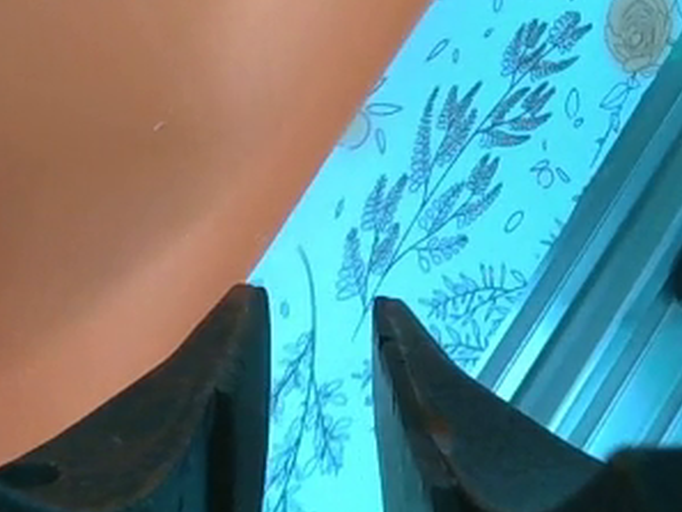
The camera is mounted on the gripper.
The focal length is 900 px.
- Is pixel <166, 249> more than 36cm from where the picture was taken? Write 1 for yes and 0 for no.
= 0
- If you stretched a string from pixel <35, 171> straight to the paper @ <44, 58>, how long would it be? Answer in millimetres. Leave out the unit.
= 18
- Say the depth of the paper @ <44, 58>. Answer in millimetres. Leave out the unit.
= 135
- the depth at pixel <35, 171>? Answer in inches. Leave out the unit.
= 5.6
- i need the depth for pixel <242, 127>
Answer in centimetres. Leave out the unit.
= 15.5
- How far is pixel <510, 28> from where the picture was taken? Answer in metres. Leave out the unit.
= 0.253
